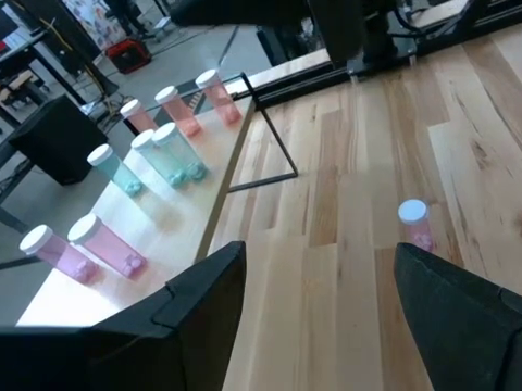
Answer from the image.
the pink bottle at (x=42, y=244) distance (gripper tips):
0.293 metres.
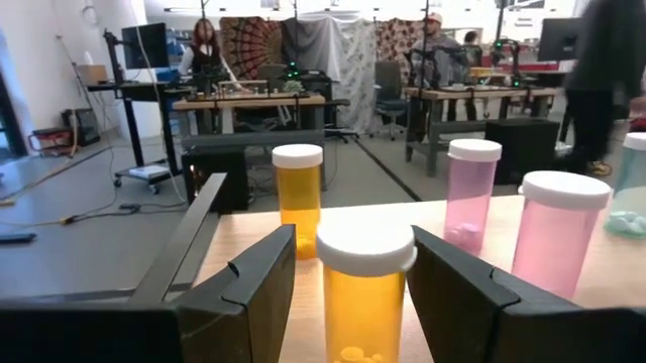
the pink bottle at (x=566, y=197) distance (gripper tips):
0.078 metres.
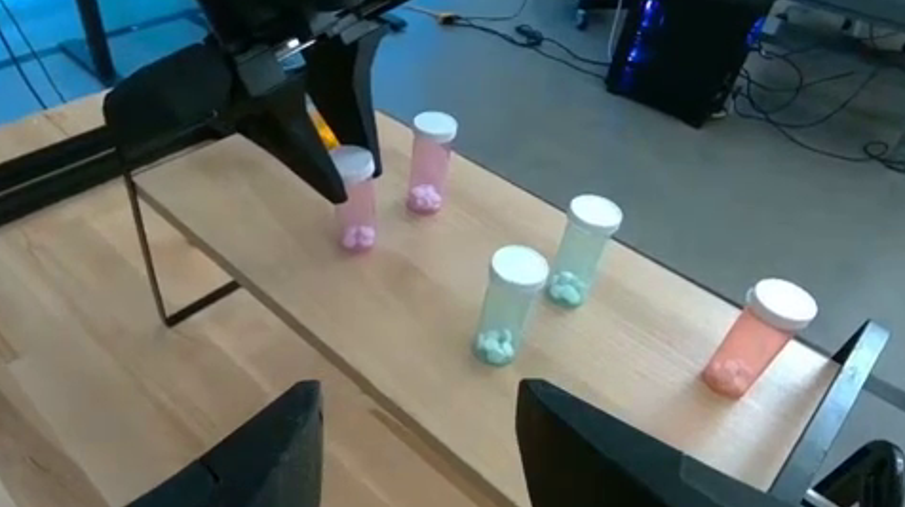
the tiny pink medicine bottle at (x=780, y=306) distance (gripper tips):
0.240 metres.
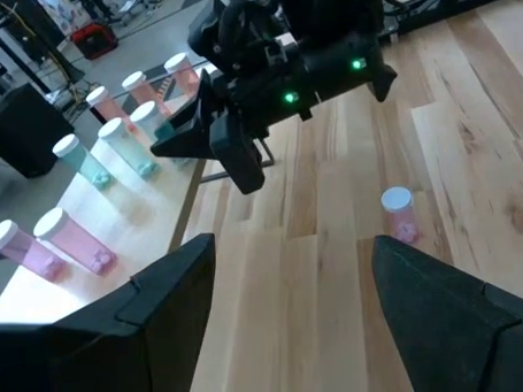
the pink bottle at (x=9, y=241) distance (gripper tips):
0.293 metres.
